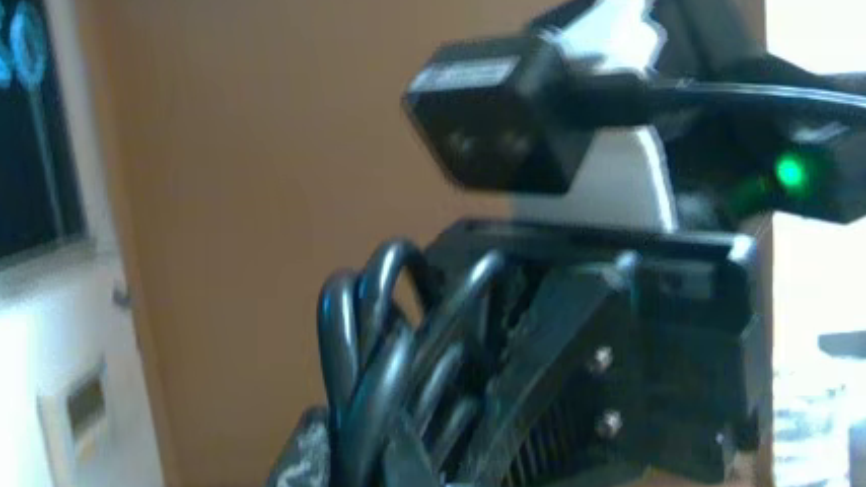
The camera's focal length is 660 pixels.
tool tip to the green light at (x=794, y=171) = 23.0 centimeters
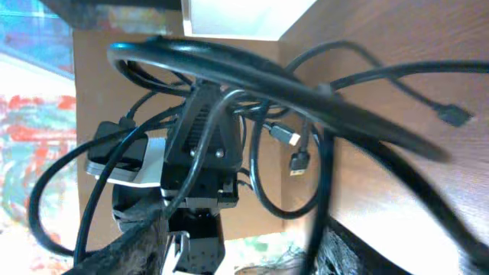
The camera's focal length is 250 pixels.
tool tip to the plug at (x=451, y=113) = 40.2 centimeters
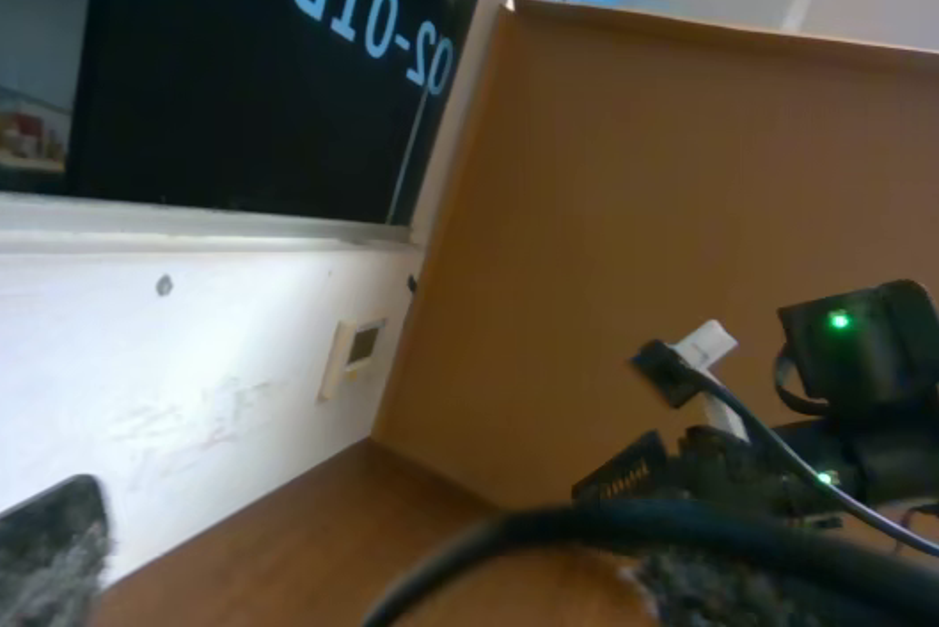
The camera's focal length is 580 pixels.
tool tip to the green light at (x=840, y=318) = 35.2 centimeters
